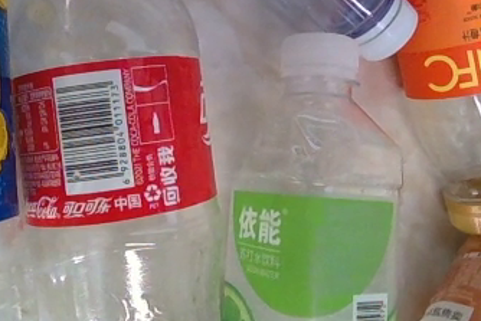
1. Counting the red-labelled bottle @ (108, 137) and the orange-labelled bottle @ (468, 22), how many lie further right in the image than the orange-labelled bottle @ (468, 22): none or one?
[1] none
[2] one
[1]
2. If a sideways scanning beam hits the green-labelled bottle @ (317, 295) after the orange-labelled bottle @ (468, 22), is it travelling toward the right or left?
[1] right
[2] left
[2]
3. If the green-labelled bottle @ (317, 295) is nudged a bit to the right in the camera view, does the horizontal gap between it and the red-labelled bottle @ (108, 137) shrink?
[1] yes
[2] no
[2]
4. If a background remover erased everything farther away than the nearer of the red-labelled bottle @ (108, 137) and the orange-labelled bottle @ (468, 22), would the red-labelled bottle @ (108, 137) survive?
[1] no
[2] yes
[2]
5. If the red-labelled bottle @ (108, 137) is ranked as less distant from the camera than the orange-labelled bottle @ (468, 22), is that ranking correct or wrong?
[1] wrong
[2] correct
[2]
